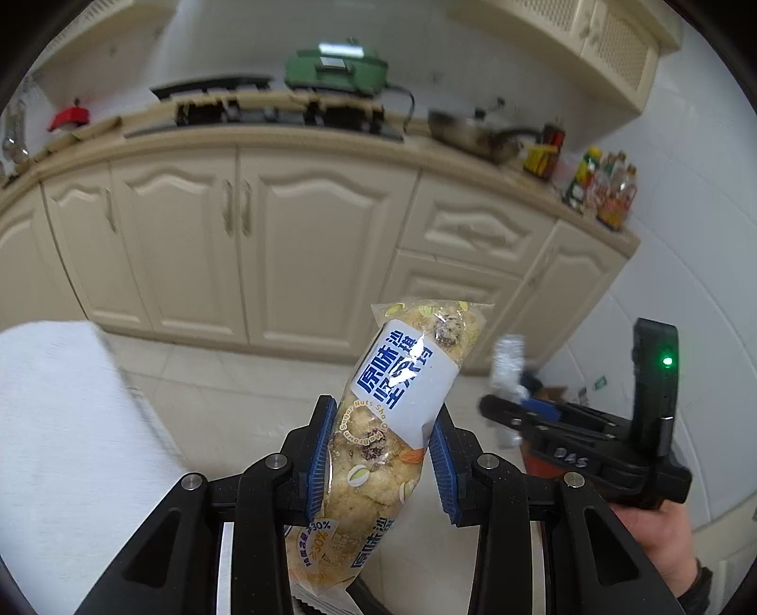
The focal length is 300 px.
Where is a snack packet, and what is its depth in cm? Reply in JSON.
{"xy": [395, 393], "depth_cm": 10.2}
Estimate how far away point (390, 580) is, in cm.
61.0
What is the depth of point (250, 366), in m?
0.986
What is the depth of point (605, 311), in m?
0.863
